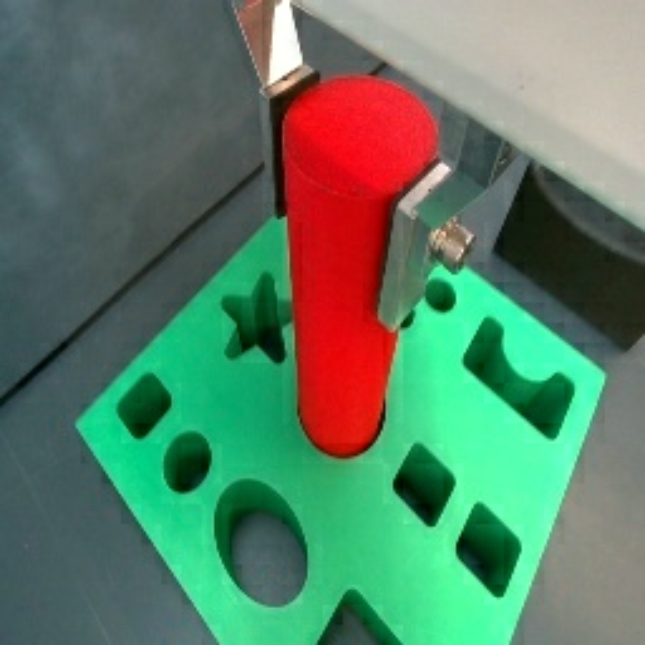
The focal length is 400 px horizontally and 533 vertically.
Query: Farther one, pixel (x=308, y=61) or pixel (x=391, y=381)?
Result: pixel (x=308, y=61)
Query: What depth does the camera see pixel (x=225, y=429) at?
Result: about 0.227 metres
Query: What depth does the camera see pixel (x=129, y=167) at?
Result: about 0.329 metres
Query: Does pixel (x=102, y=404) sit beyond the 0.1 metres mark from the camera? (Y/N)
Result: Y
